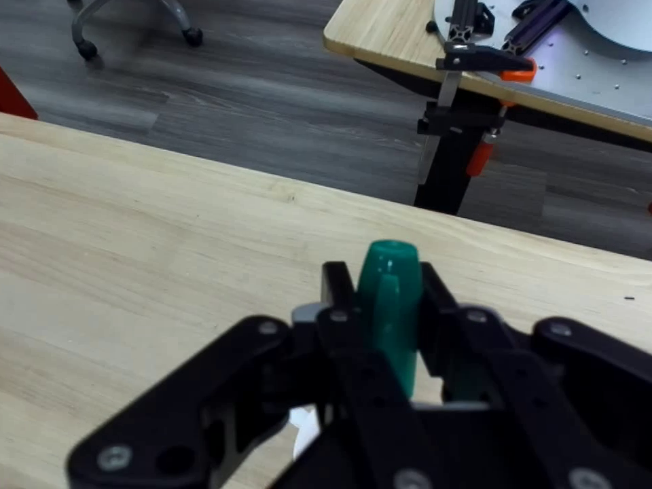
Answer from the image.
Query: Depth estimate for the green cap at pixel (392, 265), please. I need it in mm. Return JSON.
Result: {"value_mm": 155}
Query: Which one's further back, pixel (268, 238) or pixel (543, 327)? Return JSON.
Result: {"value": "pixel (268, 238)"}
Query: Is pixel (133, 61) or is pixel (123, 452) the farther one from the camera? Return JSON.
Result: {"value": "pixel (133, 61)"}
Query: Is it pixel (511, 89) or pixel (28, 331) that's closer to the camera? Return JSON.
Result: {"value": "pixel (28, 331)"}
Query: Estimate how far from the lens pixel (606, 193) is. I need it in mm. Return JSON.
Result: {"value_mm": 1415}
